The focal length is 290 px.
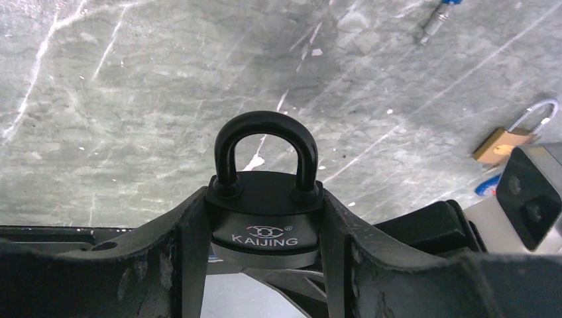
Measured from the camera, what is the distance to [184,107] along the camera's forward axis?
0.23m

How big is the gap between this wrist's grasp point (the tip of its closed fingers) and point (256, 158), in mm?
148

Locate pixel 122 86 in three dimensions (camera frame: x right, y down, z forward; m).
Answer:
(-0.115, -0.055, 0.208)

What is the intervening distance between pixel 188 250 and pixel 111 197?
231 mm

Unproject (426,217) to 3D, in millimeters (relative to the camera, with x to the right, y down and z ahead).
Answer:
(84, 33, 163)

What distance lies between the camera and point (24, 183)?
9.78 inches

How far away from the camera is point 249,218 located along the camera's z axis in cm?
12.0

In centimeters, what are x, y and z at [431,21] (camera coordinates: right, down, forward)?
(12.1, -11.2, 22.7)

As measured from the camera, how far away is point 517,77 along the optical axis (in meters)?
0.30

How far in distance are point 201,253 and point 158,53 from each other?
14.9cm

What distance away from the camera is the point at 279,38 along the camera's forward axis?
0.21m

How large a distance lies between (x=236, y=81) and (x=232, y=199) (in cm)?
13.1

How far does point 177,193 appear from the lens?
304mm

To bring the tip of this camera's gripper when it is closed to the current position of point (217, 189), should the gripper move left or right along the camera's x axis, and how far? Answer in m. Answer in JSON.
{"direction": "left", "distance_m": 0.021}

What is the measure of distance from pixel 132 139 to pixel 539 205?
275mm

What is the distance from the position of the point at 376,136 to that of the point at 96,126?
268 millimetres

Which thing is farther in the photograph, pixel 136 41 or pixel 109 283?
pixel 136 41

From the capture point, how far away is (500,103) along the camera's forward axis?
0.33 m

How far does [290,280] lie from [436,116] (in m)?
0.25

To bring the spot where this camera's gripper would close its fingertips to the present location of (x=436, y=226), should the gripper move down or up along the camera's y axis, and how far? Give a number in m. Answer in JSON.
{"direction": "down", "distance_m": 0.019}

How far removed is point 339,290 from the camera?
97mm

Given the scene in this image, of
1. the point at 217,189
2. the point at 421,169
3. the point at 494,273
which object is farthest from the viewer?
the point at 421,169

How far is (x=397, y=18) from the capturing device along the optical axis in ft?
0.73

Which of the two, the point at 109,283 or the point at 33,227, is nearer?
the point at 109,283

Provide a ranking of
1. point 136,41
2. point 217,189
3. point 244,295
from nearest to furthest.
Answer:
point 217,189 < point 136,41 < point 244,295

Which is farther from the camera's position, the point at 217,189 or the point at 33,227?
the point at 33,227

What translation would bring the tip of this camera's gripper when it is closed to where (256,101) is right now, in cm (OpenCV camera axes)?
(-1.5, -6.9, 9.6)
